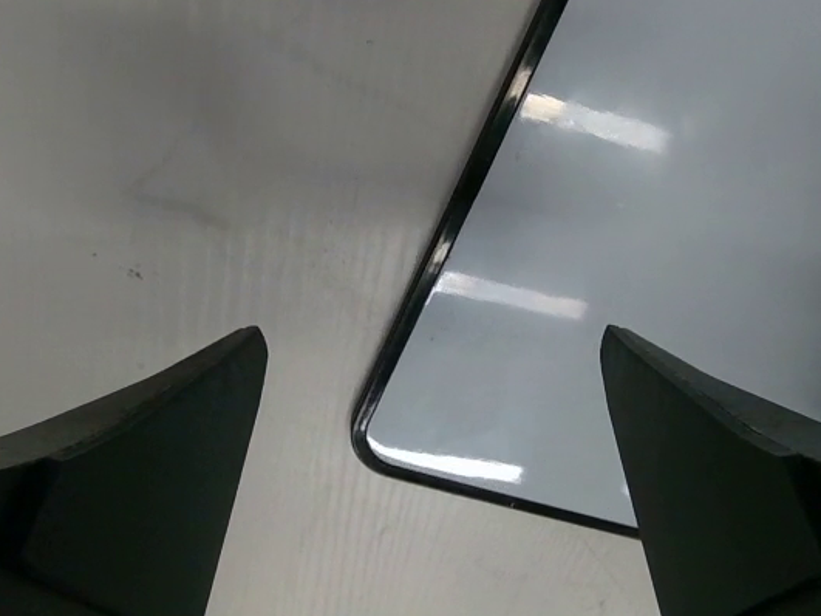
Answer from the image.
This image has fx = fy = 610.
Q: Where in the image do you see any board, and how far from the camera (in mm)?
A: 682,201, 188 mm
